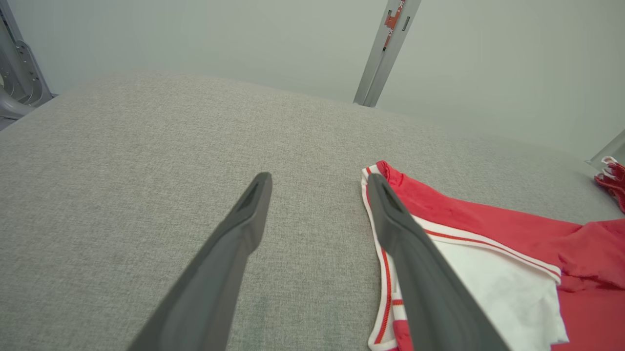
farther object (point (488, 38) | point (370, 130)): point (488, 38)
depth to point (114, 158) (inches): 8.8
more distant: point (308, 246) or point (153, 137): point (153, 137)
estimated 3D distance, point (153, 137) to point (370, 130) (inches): 11.1
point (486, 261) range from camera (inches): 7.9
